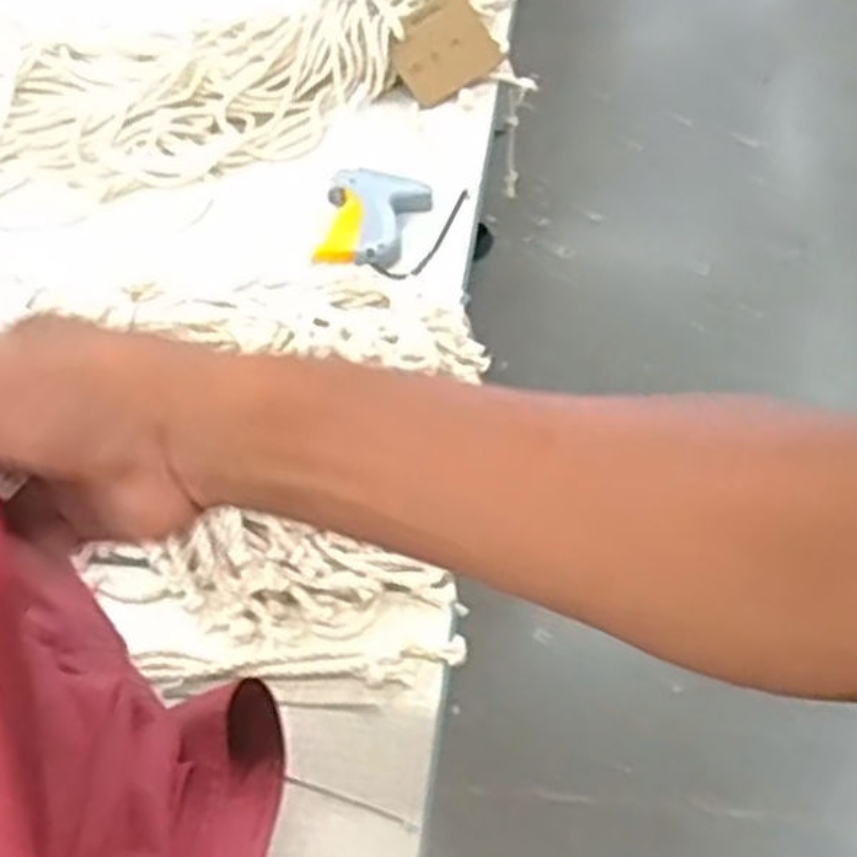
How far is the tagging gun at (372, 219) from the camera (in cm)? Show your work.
Edges: (331, 185), (431, 210)
Actual span ≈ 8.9 cm
Apparent span = √((431 − 331)² + (210 − 185)²) = 103 px
Focal length ≈ 1070 px
Distance = focal length × actual span / apparent span = 1070 × 8.9 / 103 = 92.5 cm
